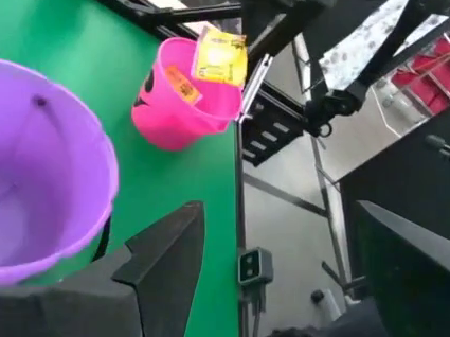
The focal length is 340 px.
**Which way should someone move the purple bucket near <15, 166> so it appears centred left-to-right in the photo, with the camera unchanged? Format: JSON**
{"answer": "right"}

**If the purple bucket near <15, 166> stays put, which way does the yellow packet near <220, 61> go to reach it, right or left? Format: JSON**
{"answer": "left"}

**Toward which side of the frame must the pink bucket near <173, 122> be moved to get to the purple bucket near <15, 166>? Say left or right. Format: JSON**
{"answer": "left"}

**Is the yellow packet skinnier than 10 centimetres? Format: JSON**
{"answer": true}

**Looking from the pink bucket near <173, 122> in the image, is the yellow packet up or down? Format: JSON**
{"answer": "up"}

